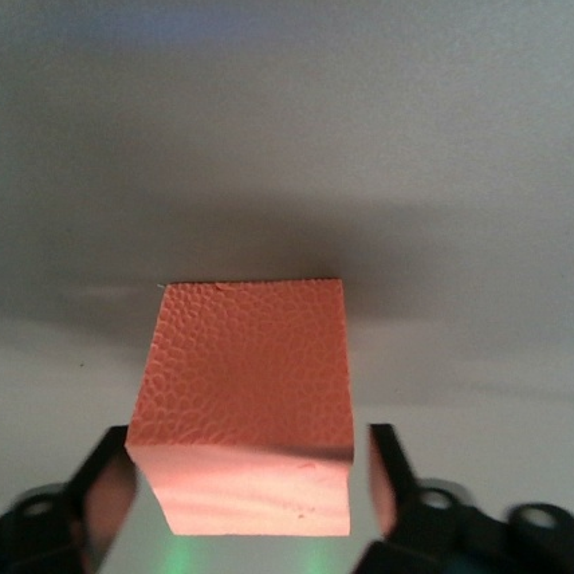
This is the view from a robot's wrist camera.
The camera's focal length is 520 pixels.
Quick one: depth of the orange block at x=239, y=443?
Maybe 5.5 inches.
